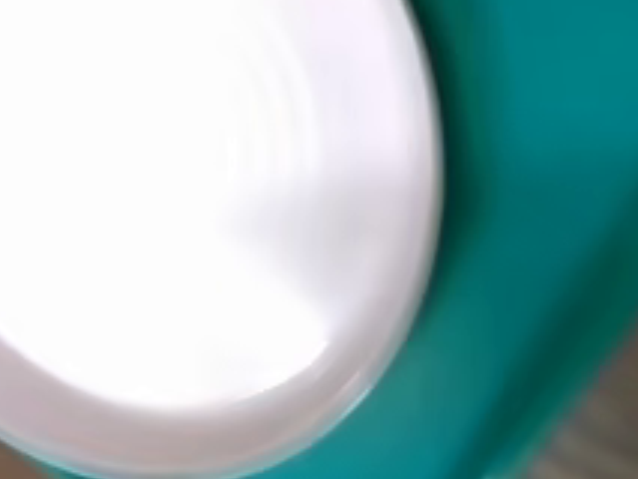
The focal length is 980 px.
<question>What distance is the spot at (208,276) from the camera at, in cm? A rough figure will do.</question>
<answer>27 centimeters</answer>
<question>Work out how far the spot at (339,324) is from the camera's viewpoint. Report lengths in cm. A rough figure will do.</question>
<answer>26 centimeters</answer>
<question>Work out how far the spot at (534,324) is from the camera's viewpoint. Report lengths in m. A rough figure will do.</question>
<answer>0.24 meters</answer>
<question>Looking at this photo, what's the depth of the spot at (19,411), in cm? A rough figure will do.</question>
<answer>29 centimeters</answer>
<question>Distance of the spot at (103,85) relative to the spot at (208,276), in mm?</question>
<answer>59 millimeters</answer>
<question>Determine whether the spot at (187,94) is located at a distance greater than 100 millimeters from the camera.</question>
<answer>yep</answer>
